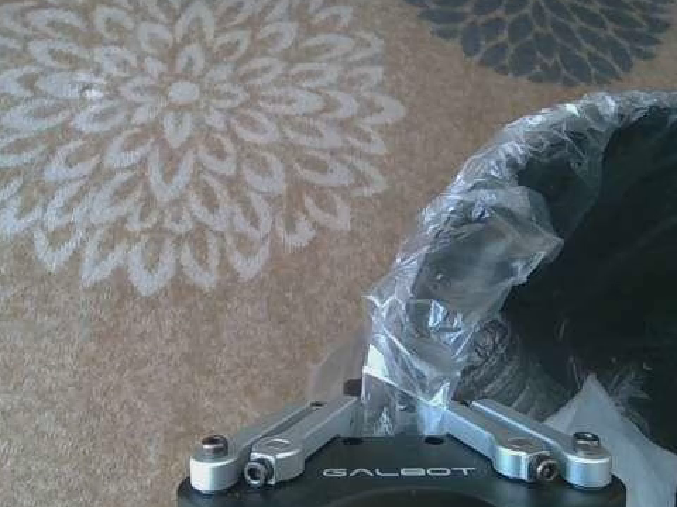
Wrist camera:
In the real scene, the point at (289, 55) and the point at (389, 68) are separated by 11.2 centimetres, point to point.
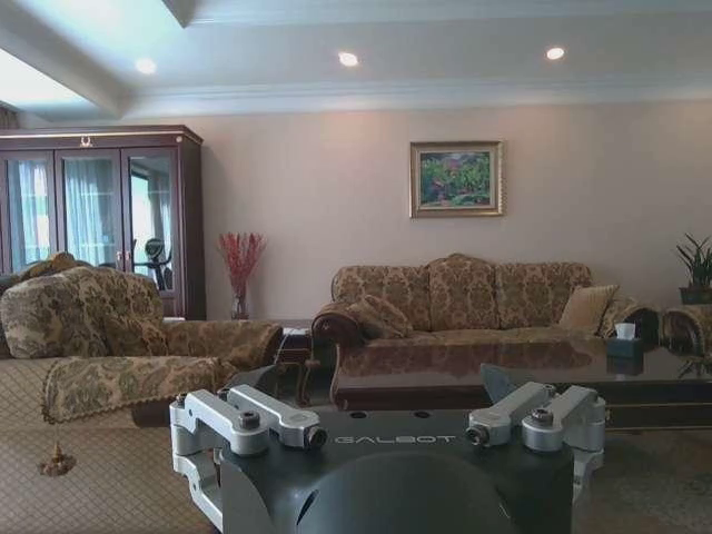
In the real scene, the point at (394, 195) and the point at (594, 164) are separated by 175.0 centimetres, point to point.
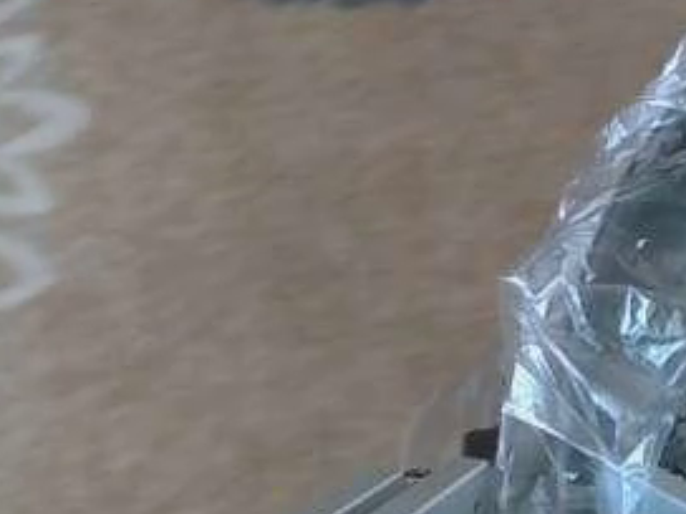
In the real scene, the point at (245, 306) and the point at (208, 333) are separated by 2.4 centimetres, point to point.
